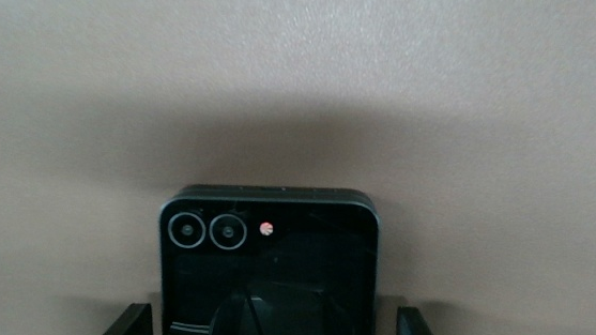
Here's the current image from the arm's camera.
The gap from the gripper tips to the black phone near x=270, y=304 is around 1.3 in.
